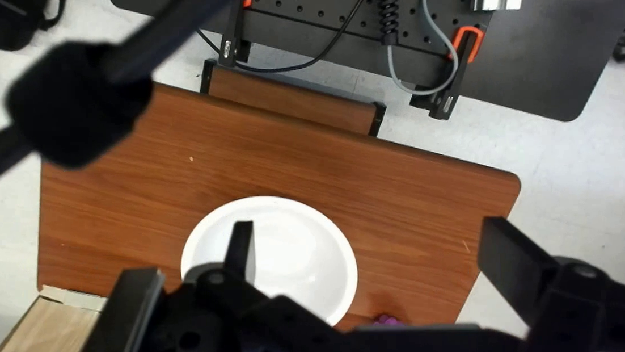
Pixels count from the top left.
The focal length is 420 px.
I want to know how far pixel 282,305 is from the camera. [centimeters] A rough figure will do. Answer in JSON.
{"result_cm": 9}
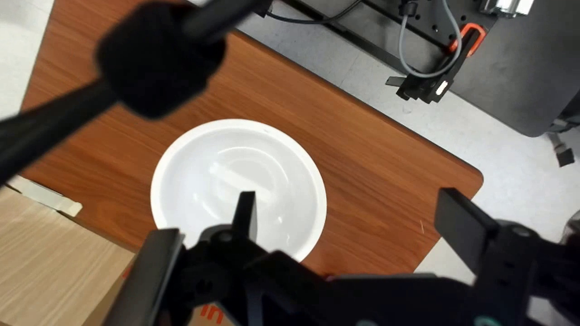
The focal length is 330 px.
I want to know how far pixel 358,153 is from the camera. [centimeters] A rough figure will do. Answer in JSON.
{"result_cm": 45}
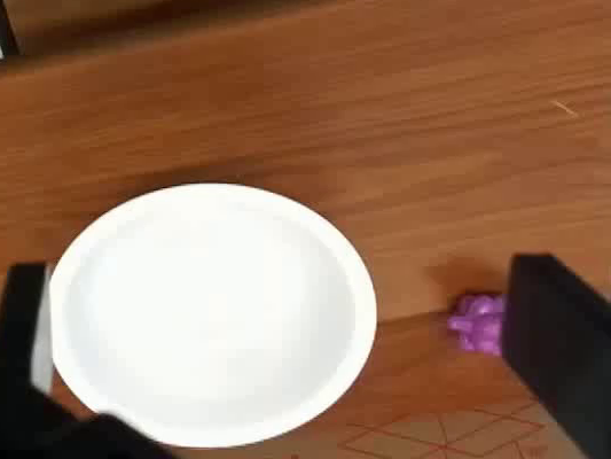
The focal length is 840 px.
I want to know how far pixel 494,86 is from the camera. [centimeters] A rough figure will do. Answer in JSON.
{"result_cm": 56}
